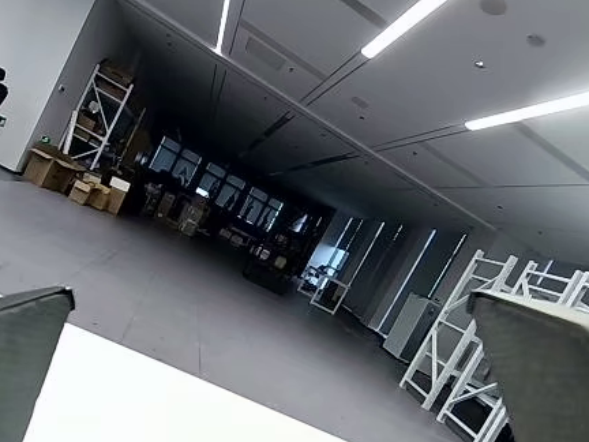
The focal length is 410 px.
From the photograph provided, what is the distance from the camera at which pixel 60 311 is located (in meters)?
0.088

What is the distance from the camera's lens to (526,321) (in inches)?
2.98

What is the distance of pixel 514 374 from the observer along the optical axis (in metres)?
0.080

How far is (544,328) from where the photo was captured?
0.230 ft

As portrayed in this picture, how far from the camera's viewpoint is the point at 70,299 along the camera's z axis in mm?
93

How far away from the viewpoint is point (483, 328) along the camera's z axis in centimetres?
9.2

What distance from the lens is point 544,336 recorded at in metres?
0.070

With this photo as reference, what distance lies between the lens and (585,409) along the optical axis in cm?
6.0

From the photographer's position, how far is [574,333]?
6.3cm
